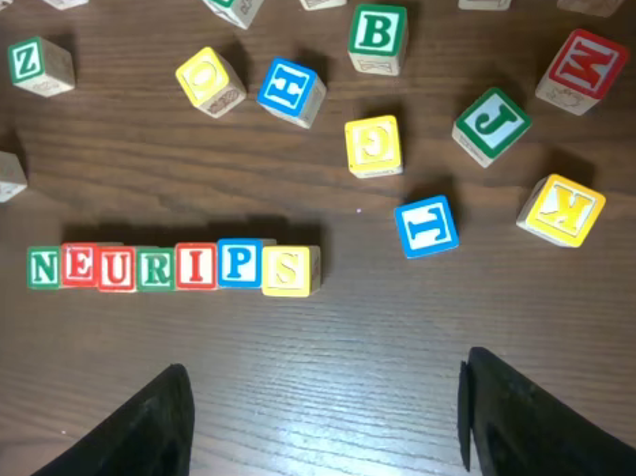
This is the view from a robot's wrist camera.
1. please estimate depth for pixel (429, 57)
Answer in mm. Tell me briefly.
The depth of pixel (429, 57) is 278 millimeters.
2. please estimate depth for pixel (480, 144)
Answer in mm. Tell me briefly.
The depth of pixel (480, 144) is 242 millimeters.
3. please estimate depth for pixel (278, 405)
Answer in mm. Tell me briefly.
The depth of pixel (278, 405) is 301 millimeters.
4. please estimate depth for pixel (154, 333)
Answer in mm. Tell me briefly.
The depth of pixel (154, 333) is 325 millimeters.
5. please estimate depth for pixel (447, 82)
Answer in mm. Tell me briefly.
The depth of pixel (447, 82) is 275 millimeters.
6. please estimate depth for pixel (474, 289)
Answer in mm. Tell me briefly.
The depth of pixel (474, 289) is 271 millimeters.
